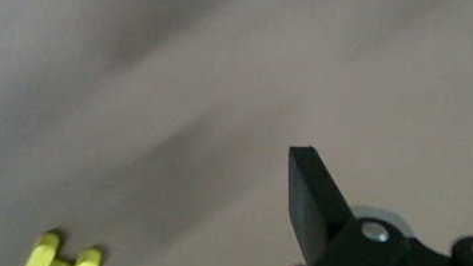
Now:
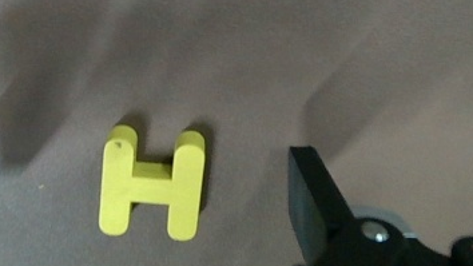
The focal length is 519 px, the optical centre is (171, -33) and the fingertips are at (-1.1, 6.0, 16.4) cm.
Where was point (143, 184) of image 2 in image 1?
out of view
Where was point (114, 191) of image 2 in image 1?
out of view
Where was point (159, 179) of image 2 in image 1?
out of view
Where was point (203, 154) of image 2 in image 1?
out of view
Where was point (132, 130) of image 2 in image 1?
[57, 238]
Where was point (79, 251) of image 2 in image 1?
out of view
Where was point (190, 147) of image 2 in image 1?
[89, 263]
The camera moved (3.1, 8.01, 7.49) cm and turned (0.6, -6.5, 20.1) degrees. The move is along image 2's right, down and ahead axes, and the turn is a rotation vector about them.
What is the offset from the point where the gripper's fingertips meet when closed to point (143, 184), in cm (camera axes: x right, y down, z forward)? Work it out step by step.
Same point in image 1: out of view, so can't triangulate
Depth ≈ 15.0 cm
Right of the camera = (x - centre x) · depth / focal length = (143 - 171) · 15.0 / 519 = -0.8 cm
Down from the camera = (y - centre y) · depth / focal length = (184 - (-33)) · 15.0 / 519 = 6.3 cm
Offset = (right, down, depth) - fingertips = (-0.8, 6.3, 15.0) - (-1.1, 6.0, 16.4) = (0.3, 0.3, -1.4) cm
Between the fingers? yes
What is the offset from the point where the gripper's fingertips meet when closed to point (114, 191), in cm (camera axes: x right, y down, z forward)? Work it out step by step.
Same point in image 1: out of view, so can't triangulate
Depth ≈ 15.1 cm
Right of the camera = (x - centre x) · depth / focal length = (114 - 171) · 15.1 / 519 = -1.7 cm
Down from the camera = (y - centre y) · depth / focal length = (191 - (-33)) · 15.1 / 519 = 6.5 cm
Offset = (right, down, depth) - fingertips = (-1.7, 6.5, 15.1) - (-1.1, 6.0, 16.4) = (-0.6, 0.5, -1.3) cm
Between the fingers? yes
